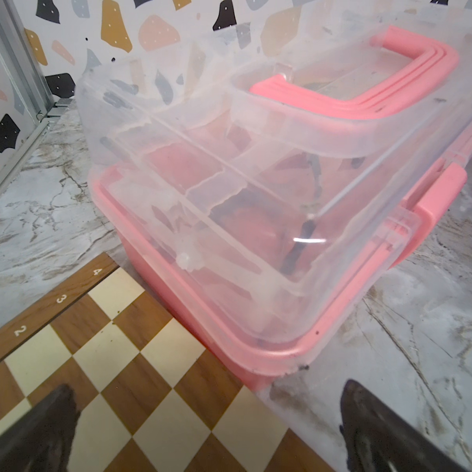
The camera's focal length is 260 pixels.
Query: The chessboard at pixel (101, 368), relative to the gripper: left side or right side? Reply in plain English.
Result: The chessboard at pixel (101, 368)? left.
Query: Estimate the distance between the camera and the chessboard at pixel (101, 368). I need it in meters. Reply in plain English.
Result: Close to 0.139 metres.
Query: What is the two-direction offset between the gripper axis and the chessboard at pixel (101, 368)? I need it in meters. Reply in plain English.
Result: Shift 0.056 metres left and 0.029 metres down.
